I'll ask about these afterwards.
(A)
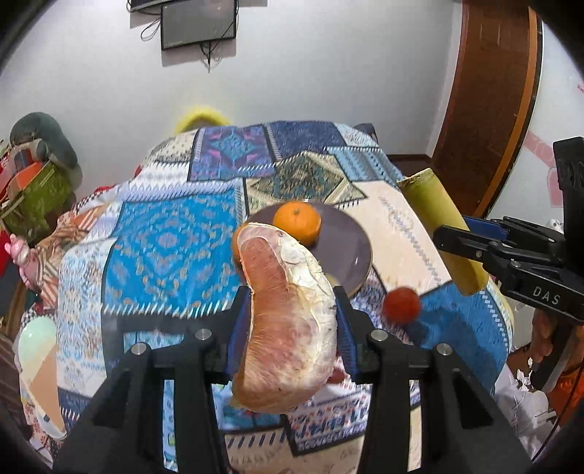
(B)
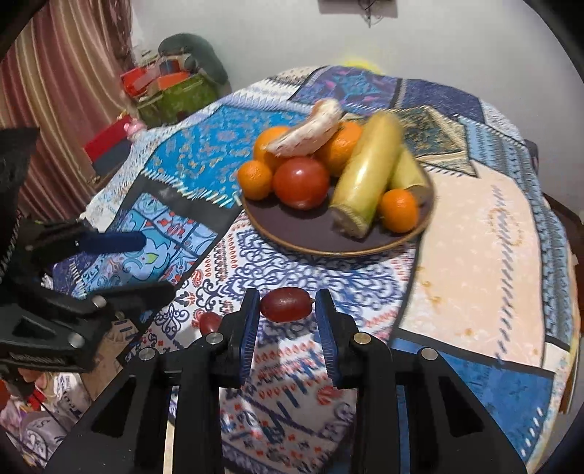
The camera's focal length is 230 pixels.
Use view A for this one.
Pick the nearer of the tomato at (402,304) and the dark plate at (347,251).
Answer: The tomato
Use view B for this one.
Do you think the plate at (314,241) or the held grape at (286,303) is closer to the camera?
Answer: The held grape
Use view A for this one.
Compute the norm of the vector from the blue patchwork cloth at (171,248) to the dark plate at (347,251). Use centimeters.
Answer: Approximately 25.9 cm
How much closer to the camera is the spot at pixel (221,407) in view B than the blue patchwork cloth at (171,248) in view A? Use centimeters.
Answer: 18.8 cm
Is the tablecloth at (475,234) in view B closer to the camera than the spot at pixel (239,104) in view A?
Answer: Yes
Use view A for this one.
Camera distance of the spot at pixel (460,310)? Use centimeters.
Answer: Approximately 25.3 cm
